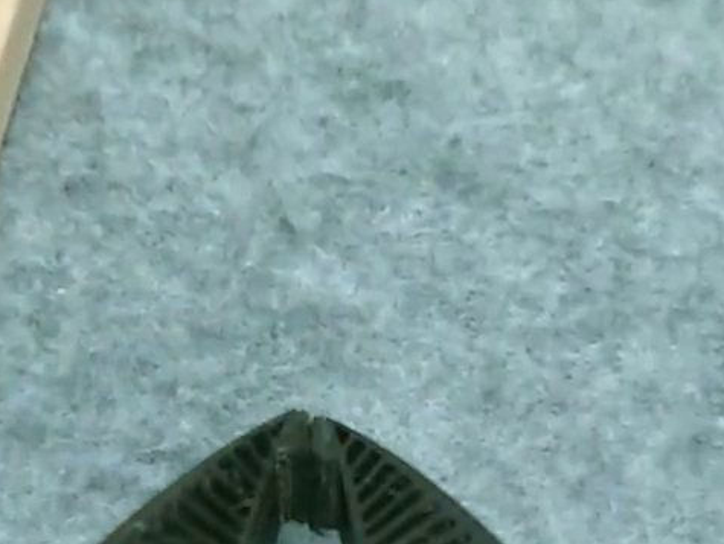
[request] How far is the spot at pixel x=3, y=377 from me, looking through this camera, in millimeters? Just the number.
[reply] 122
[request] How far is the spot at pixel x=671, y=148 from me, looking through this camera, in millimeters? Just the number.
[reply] 138
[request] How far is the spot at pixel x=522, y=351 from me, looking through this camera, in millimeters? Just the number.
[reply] 132
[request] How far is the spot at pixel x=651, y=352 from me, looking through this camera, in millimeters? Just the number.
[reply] 134
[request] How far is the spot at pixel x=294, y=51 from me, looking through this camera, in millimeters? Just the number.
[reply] 133
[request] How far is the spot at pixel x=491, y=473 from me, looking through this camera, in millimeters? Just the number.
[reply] 129
